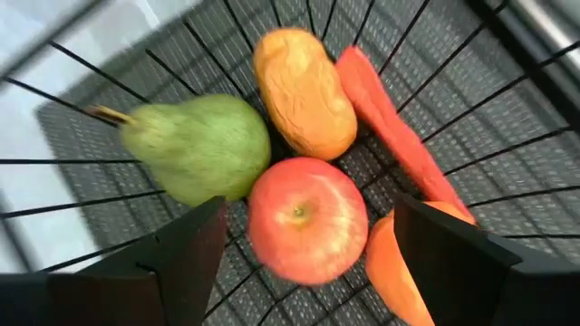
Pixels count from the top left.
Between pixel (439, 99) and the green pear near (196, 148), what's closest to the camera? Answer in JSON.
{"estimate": "green pear near (196, 148)"}
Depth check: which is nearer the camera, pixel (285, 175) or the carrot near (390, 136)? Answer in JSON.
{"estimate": "pixel (285, 175)"}
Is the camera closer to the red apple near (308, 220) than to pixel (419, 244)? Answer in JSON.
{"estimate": false}
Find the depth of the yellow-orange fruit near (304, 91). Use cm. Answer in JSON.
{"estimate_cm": 17.3}
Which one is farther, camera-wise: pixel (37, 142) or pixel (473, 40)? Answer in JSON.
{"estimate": "pixel (37, 142)"}
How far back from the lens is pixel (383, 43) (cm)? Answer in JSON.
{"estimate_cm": 23.5}
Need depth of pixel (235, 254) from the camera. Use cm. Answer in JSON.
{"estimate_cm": 22.9}
